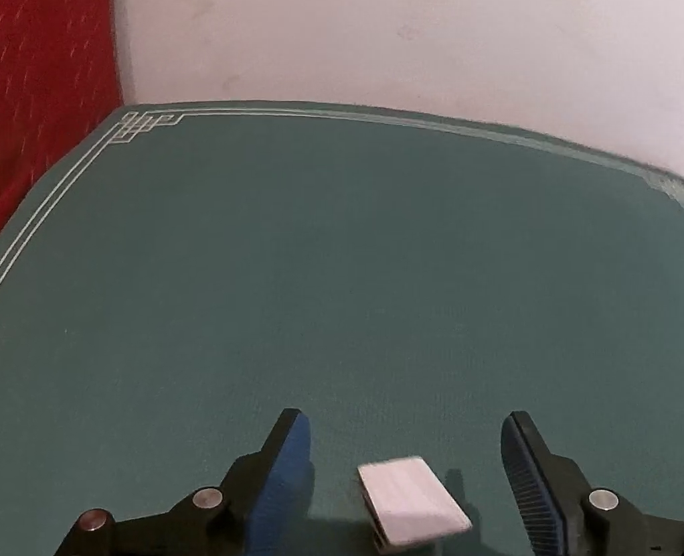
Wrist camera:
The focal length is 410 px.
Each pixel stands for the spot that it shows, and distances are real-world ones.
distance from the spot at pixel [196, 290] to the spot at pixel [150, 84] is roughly 403 millimetres
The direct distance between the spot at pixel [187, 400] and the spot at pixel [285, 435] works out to 108 millimetres.
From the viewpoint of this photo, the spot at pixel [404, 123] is 412 millimetres away.
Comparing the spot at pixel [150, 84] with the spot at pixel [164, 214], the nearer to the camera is the spot at pixel [164, 214].
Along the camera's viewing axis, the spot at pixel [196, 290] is 238 millimetres out.
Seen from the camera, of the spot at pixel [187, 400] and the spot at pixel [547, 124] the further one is the spot at pixel [547, 124].
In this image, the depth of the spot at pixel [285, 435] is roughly 100 millimetres.
